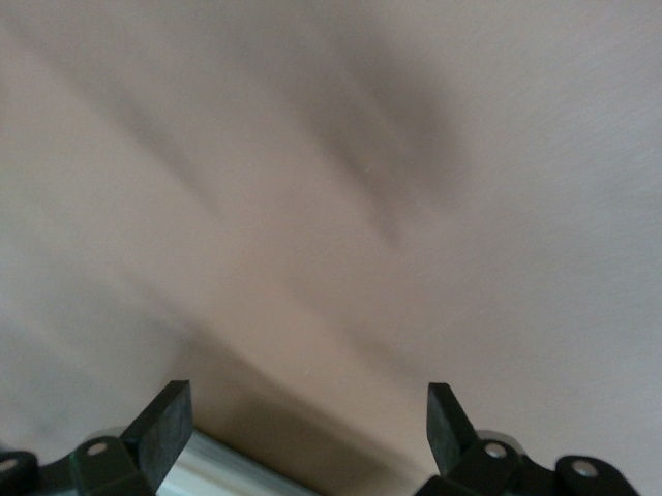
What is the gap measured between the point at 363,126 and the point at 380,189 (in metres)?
0.031

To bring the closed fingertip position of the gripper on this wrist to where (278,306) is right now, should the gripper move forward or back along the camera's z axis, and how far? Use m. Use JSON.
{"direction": "forward", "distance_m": 0.091}

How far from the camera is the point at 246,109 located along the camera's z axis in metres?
0.184

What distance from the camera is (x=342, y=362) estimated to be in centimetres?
27.1

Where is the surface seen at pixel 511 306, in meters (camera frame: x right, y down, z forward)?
(0.092, 0.028, 0.207)

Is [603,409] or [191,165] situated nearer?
[191,165]

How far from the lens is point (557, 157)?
0.159 m

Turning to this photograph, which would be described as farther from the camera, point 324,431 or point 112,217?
point 324,431

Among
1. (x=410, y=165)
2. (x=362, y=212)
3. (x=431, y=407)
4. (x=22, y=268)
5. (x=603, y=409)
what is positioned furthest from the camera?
(x=22, y=268)

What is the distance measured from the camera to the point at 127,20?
6.86 inches

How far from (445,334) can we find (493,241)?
0.068m

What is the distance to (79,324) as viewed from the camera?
0.337 m

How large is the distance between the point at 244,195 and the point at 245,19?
0.083 m

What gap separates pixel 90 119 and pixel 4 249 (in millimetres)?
166

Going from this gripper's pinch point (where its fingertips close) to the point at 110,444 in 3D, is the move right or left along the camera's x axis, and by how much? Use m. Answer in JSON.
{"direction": "left", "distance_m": 0.049}

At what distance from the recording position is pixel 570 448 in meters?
0.258

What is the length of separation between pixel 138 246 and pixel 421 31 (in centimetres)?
20.9

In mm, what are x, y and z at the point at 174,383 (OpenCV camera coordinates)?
(-57, 47, 143)

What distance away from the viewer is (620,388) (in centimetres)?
21.8

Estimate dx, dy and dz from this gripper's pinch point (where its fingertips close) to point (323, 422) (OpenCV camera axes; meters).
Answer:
(0.001, 0.075, 0.158)

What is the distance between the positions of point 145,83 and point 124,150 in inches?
1.73

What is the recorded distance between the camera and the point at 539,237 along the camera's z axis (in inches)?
7.11

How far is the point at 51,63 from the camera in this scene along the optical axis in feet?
0.648

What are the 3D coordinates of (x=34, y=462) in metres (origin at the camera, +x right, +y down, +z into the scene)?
(-0.075, 0.053, 0.100)

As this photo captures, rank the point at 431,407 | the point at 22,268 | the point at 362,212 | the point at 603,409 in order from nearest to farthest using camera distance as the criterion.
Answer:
the point at 431,407 < the point at 362,212 < the point at 603,409 < the point at 22,268

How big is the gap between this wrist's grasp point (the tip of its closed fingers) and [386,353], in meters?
0.099

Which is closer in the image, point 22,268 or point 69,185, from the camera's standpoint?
point 69,185
